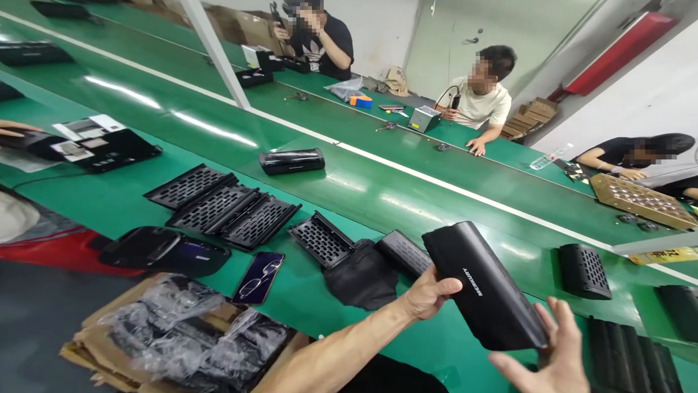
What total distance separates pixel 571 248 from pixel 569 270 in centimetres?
12.3

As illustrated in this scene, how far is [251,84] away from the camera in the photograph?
4.546 ft

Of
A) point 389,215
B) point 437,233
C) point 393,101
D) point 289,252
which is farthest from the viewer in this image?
point 393,101

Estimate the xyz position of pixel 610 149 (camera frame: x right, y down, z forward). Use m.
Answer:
(1.766, -0.423, 0.967)

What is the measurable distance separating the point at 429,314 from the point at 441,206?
1.882ft

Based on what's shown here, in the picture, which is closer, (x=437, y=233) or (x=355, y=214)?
(x=437, y=233)

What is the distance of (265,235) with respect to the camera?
63.9 cm

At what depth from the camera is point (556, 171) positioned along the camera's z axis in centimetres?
100.6

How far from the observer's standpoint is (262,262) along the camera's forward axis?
663mm

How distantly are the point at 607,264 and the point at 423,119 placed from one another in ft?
4.242

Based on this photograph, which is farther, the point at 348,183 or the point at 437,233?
the point at 348,183

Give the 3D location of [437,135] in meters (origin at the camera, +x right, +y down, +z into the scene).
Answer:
(0.551, -0.509, 1.129)

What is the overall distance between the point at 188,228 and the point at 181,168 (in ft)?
1.228

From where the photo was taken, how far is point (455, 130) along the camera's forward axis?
4.021 feet

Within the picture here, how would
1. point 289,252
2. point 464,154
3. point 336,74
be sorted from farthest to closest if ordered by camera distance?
point 336,74 > point 464,154 > point 289,252

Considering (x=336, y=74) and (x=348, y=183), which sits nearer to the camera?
(x=348, y=183)

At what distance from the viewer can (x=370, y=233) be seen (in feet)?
2.290

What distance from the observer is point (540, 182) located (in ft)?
3.101

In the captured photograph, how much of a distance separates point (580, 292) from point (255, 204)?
1.174 meters

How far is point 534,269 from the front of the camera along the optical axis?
631mm

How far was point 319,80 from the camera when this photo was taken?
5.177ft

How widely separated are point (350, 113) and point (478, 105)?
0.853m

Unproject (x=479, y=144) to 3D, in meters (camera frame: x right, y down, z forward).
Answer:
(0.799, -0.427, 1.050)
